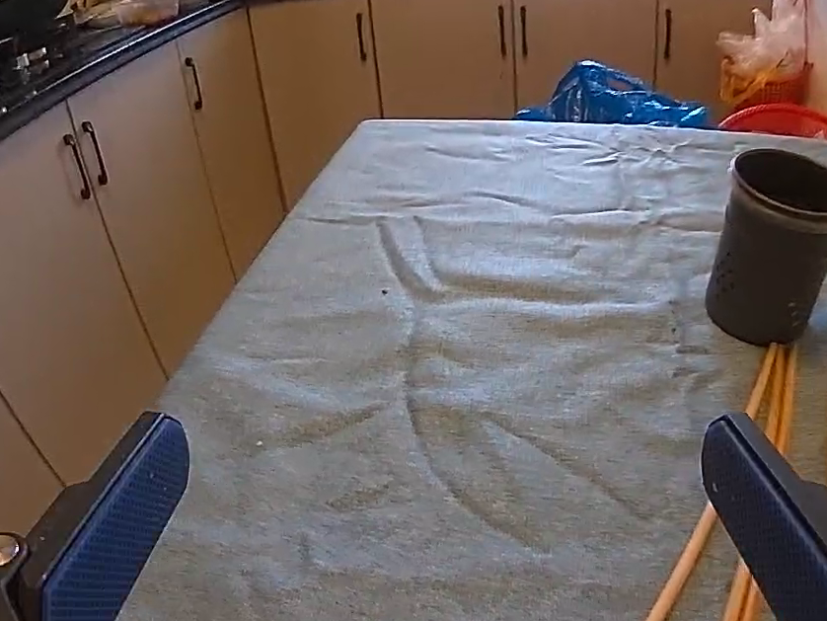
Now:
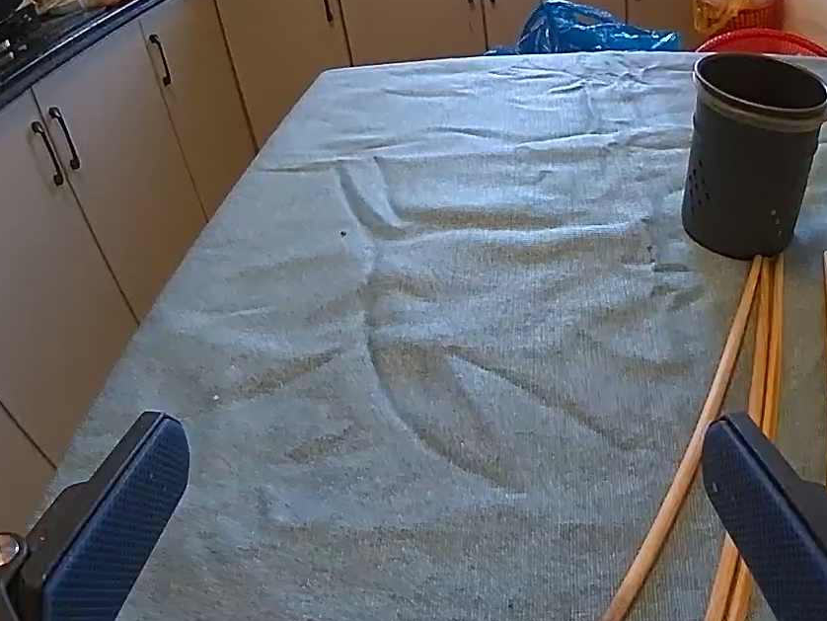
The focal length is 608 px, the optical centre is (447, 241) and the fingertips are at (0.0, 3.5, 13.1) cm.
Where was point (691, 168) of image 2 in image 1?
[719, 257]
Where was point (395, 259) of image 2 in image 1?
[435, 322]
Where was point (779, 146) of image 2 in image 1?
[802, 244]
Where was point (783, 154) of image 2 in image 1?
[805, 251]
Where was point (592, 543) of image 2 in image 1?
[609, 602]
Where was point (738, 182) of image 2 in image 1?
[761, 273]
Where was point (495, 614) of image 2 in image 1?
out of view
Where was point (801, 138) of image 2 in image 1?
[824, 238]
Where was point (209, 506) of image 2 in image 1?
[251, 547]
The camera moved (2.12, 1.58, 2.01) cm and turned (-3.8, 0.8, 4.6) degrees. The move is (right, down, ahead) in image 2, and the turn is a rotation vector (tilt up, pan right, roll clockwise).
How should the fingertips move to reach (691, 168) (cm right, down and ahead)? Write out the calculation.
Same point in image 1: (719, 257)
Lens distortion: too large to triangulate
Estimated depth ≈ 33.7 cm
Right of the camera ≈ 14.4 cm
Down from the camera ≈ -4.3 cm
Offset = (right, down, depth) - fingertips = (14.4, -4.3, 33.7) - (0.0, 3.5, 13.1) = (14.4, -7.8, 20.6) cm
Between the fingers? no
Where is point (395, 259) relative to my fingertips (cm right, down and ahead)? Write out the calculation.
Same point in image 1: (435, 322)
Lens distortion: small
Without the rotation = (435, 322) rotated by (3.8, -0.8, -4.6) degrees = (432, 282)
Parallax in x = 432 - 395 = 37 px
Pixels from centre = 432 - 447 = -15 px
Depth = (focal length × move right - pixels from centre × move ahead) / parallax = (608 × 2.12 - (-15) × 2.01) / 37 = (1288.96 - (-30.15)) / 37 = 1319.11 / 37 = 35.7 cm
Right of the camera = (x - centre x) × depth / focal length = (395 - 447) × 35.7 / 608 = -3.1 cm
Down from the camera = (y - centre y) × depth / focal length = (259 - 241) × 35.7 / 608 = 1.1 cm
Offset = (right, down, depth) - fingertips = (-3.1, 1.1, 35.7) - (0.0, 3.5, 13.1) = (-3.1, -2.4, 22.6) cm
Between the fingers? no
